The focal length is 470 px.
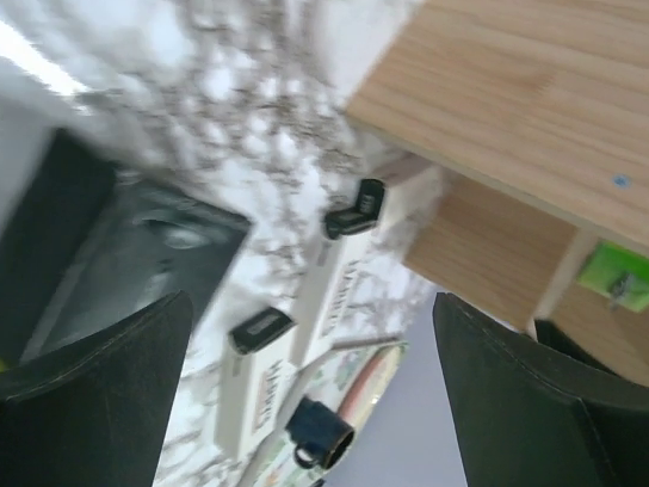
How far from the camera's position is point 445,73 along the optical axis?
36.8 cm

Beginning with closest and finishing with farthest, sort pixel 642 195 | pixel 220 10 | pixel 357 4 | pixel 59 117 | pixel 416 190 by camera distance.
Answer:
pixel 59 117 < pixel 220 10 < pixel 642 195 < pixel 357 4 < pixel 416 190

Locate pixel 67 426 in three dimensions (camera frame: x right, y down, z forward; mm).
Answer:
(-44, 32, 81)

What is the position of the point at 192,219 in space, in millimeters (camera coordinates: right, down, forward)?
(-63, -12, 225)

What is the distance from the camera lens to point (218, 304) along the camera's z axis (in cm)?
38.2

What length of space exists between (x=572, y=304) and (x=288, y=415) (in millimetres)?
415

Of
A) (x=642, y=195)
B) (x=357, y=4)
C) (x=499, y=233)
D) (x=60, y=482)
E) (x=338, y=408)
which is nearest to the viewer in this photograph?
(x=60, y=482)

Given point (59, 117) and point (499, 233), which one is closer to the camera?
point (59, 117)

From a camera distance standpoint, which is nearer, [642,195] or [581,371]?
[581,371]

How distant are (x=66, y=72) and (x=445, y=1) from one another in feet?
1.05

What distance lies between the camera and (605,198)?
0.983ft

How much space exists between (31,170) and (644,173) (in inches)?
13.82

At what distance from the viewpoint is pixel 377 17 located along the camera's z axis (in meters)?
0.36

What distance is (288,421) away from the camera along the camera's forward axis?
2.003 ft

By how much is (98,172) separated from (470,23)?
1.062 feet

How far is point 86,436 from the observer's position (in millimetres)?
87

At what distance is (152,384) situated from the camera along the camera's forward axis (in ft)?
0.39

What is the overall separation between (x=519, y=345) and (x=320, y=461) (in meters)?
0.55

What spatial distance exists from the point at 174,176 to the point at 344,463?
896mm

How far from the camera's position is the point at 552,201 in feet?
1.01

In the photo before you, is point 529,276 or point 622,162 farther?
point 529,276

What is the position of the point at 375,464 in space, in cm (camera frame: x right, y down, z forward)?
(10.7, 46.7, 98.1)

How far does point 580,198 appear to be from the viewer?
304 millimetres
